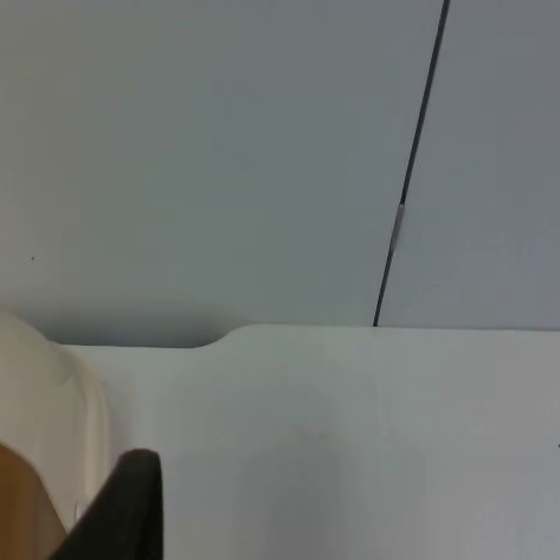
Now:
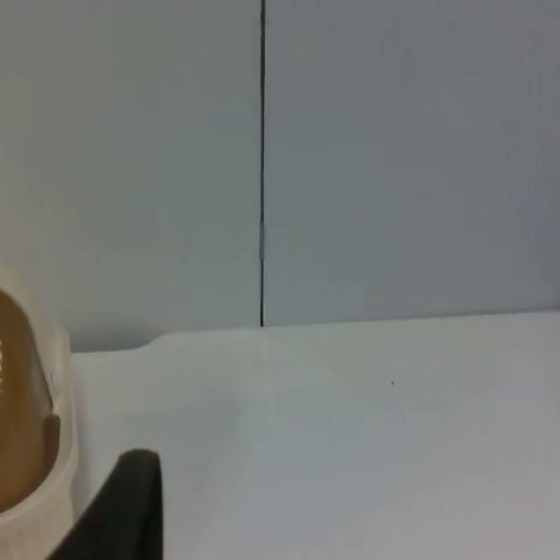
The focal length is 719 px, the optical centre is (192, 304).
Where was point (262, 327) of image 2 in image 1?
[374, 327]
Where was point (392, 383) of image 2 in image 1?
[558, 446]
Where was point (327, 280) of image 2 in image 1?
[480, 280]
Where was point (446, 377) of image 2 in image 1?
out of view
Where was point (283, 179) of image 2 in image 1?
[446, 153]
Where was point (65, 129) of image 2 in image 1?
[114, 69]
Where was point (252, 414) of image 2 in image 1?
[357, 482]
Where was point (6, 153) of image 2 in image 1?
[26, 98]
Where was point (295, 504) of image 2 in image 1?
out of view
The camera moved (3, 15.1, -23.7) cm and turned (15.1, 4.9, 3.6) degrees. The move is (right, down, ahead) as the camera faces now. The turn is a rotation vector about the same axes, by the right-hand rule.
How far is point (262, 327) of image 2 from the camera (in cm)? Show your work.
In image 1: (374, 327)
Lens distortion: small
Without the rotation = (374, 327) rotated by (-15.1, -4.9, -3.6) degrees = (323, 511)
Parallax in y = 511 - 327 = 184 px
Pixels from centre = 511 - 304 = 207 px
Depth = (focal length × move down - pixels from centre × move ahead) / parallax = (719 × 15.1 - 207 × (-23.7)) / 184 = (10856.9 - (-4905.9)) / 184 = 15762.8 / 184 = 85.7 cm
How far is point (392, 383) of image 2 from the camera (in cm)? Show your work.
In image 1: (558, 446)
Lens distortion: small
Without the rotation = (558, 446) rotated by (-15.1, -4.9, -3.6) degrees = (526, 625)
Parallax in y = 625 - 383 = 242 px
Pixels from centre = 625 - 304 = 321 px
Depth = (focal length × move down - pixels from centre × move ahead) / parallax = (719 × 15.1 - 321 × (-23.7)) / 242 = (10856.9 - (-7607.7)) / 242 = 18464.6 / 242 = 76.3 cm
